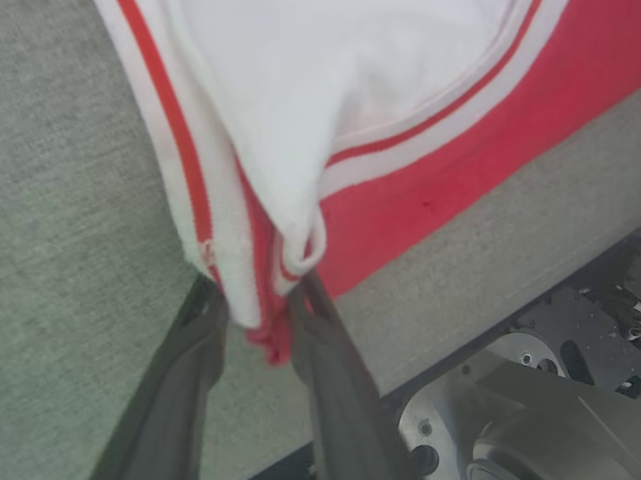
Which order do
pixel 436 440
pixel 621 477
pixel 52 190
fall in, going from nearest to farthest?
pixel 52 190 < pixel 621 477 < pixel 436 440

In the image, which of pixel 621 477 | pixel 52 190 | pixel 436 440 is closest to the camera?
pixel 52 190

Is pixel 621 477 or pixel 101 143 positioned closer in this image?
pixel 101 143

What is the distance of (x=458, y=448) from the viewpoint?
317mm

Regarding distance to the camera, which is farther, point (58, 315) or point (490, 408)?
point (490, 408)

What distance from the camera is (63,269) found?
0.091m

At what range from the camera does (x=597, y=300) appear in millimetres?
436

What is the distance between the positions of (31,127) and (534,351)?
16.88 inches

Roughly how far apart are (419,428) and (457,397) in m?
0.042

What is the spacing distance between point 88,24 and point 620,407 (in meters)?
0.340

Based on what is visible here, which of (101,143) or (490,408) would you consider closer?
(101,143)

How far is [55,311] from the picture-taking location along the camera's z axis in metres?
0.092

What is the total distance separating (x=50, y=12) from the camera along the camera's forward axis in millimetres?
88

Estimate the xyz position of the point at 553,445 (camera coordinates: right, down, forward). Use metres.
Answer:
(0.144, 0.128, 0.251)

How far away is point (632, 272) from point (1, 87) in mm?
527

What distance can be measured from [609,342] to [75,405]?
1.674 feet

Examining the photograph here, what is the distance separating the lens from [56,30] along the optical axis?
0.088 m

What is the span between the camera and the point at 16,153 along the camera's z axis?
0.087 metres

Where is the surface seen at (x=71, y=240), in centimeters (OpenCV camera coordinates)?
(-6.3, 0.0, 9.2)

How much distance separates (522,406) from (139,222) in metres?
0.305

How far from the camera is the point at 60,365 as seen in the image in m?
0.094

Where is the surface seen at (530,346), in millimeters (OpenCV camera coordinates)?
(198, 101, 387)

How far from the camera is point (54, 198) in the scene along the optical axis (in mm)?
90
